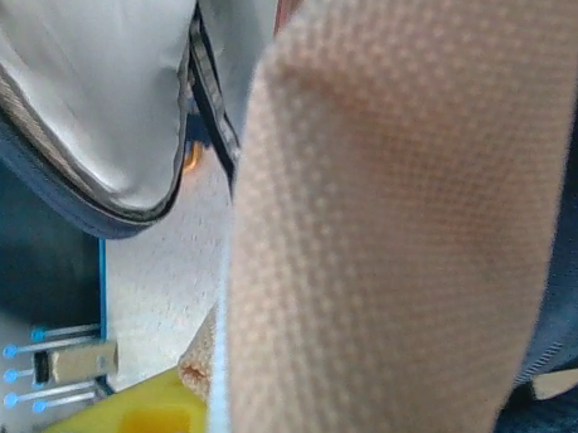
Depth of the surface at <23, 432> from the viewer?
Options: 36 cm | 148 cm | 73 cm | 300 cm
73 cm
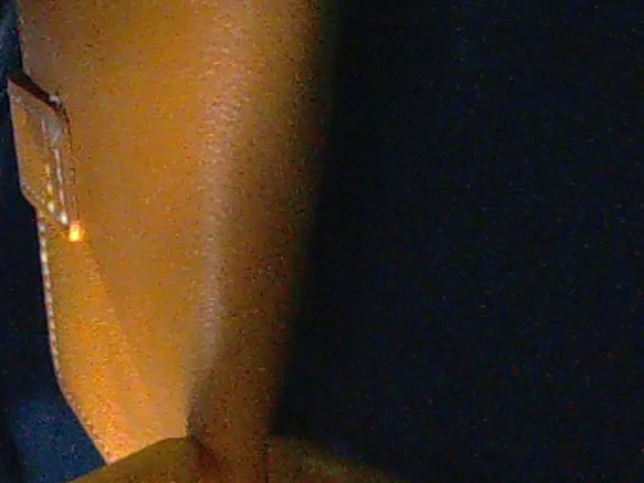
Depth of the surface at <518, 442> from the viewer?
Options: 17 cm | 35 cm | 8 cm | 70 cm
8 cm
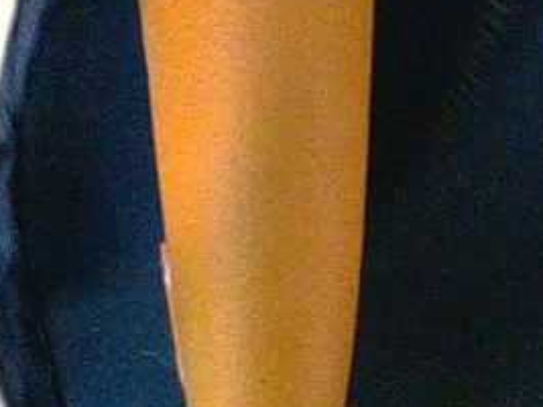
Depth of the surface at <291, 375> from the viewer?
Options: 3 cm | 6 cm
6 cm
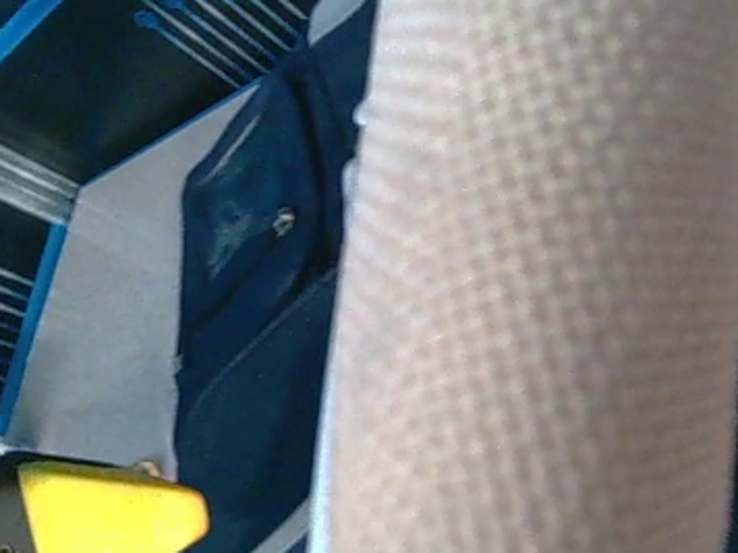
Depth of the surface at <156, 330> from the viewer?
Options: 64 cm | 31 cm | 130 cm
64 cm
